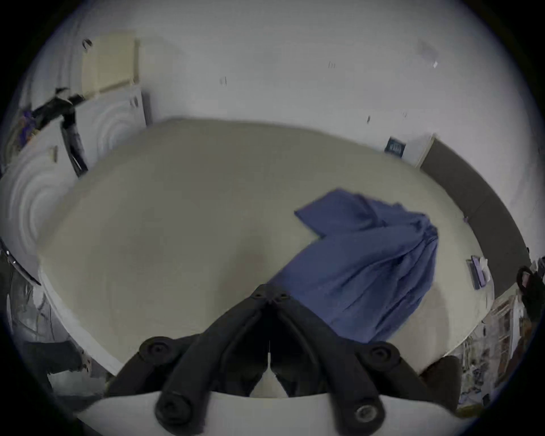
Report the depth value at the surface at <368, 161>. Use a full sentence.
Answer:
The surface at <368, 161> has a depth from the camera of 67.0 cm.
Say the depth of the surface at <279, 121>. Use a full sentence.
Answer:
Along the camera's viewing axis, the surface at <279, 121> is 90.5 cm out.
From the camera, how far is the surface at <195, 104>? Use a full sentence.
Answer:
The surface at <195, 104> is at a depth of 82.6 cm.
